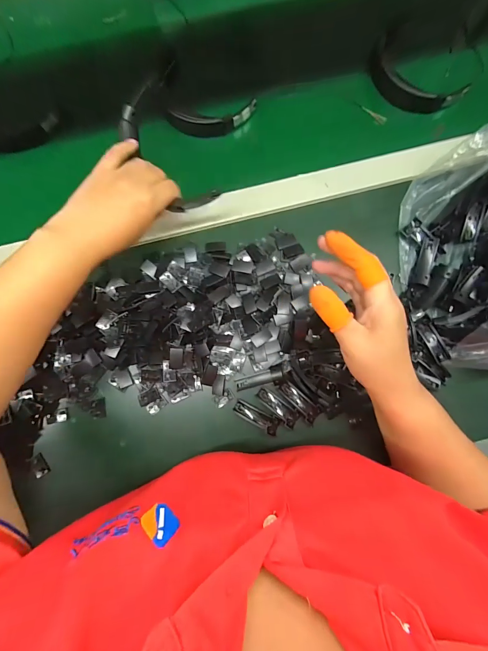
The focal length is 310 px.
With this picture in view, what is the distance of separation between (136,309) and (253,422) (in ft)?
0.659

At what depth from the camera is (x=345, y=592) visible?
168 mm

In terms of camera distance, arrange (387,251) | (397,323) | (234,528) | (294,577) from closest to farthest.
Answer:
(294,577), (234,528), (397,323), (387,251)

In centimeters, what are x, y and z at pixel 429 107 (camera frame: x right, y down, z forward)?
(25.9, -30.3, 43.0)

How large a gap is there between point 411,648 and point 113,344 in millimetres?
357

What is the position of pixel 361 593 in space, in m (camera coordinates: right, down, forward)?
(0.063, 0.142, 0.164)

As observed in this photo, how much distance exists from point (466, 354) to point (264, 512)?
307 millimetres

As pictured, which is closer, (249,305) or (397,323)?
(397,323)

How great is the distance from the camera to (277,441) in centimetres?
37.7

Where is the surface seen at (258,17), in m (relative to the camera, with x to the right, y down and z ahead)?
(0.025, -0.533, 0.535)

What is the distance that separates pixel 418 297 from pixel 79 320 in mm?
426

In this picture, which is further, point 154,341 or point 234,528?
point 154,341

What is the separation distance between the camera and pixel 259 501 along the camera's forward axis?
0.772ft

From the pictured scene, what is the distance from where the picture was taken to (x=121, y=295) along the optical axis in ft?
1.269

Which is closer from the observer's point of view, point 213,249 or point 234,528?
point 234,528

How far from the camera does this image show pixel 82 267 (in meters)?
0.287

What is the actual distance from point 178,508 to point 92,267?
0.736ft

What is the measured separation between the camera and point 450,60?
421 millimetres

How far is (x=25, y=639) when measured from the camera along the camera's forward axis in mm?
143

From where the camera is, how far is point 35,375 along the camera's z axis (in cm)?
37.6

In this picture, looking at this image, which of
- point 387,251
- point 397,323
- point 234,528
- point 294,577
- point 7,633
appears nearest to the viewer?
point 7,633

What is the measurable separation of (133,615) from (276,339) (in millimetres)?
280

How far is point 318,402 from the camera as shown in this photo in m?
0.370
